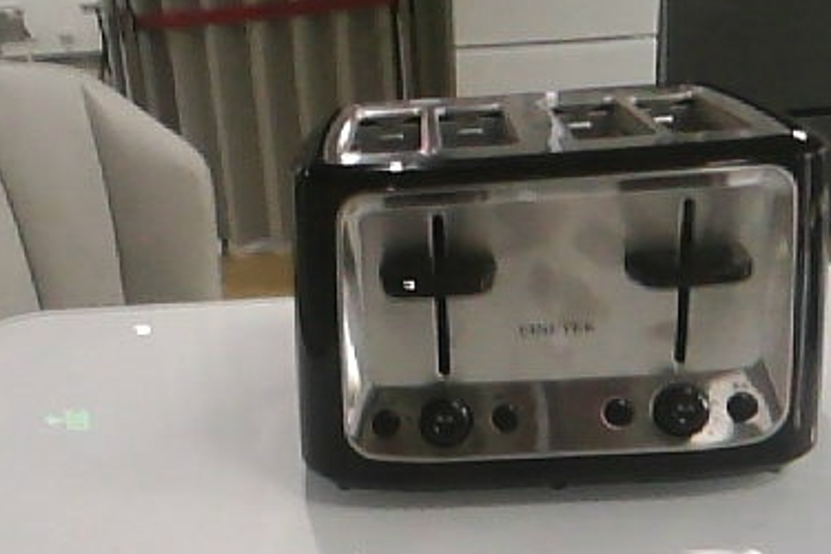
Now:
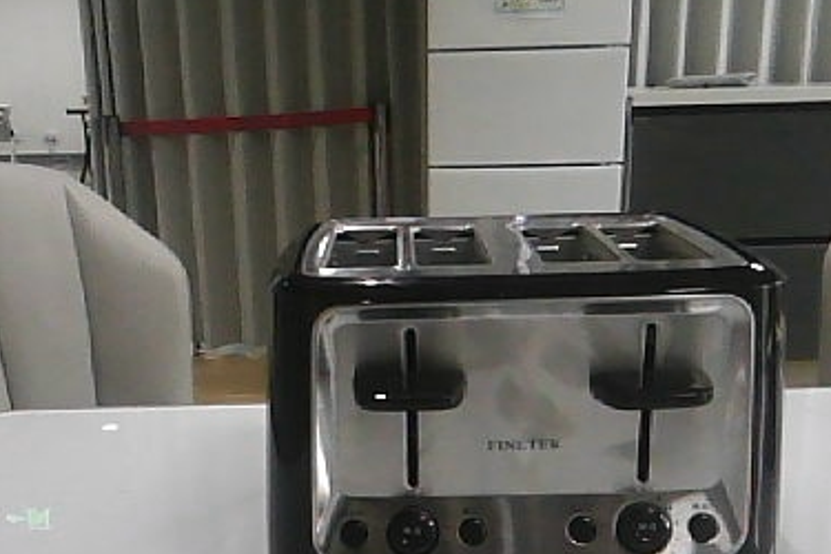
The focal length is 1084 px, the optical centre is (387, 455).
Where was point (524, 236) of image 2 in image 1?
[554, 113]
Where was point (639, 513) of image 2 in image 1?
[677, 394]
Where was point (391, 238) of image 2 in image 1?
[415, 121]
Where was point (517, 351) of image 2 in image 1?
[548, 232]
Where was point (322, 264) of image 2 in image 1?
[344, 152]
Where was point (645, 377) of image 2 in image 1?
[682, 255]
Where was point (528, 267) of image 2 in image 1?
[560, 144]
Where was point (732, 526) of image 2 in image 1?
[772, 404]
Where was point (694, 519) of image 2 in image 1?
[734, 399]
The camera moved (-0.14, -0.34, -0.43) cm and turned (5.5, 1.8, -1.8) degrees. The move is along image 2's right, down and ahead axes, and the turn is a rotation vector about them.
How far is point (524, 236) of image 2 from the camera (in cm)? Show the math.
Same point in image 1: (554, 113)
Lens distortion: small
With the camera's turn undone = (554, 113) rotated by (-5.5, -1.8, 1.8) degrees = (524, 230)
Shift in y = 230 - 236 = -6 px, too small to triangulate
Estimated depth ≈ 66.2 cm
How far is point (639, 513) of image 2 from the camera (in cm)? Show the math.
Same point in image 1: (677, 394)
Lens distortion: small
With the camera's turn undone = (677, 394) rotated by (-5.5, -1.8, 1.8) degrees = (641, 507)
Shift in y = 507 - 513 = -6 px, too small to triangulate
Estimated depth ≈ 54.2 cm
